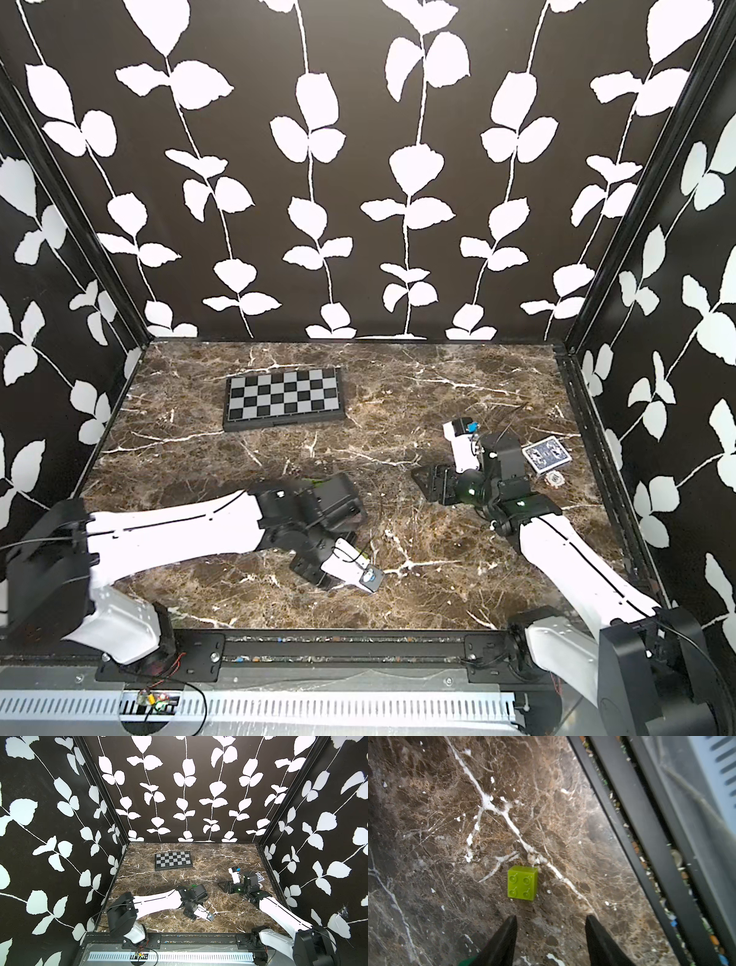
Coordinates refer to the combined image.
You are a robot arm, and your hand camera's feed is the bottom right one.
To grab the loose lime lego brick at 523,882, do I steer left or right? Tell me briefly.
The loose lime lego brick at 523,882 is positioned to the gripper's left.

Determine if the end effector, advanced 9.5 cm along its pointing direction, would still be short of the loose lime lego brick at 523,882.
Nope

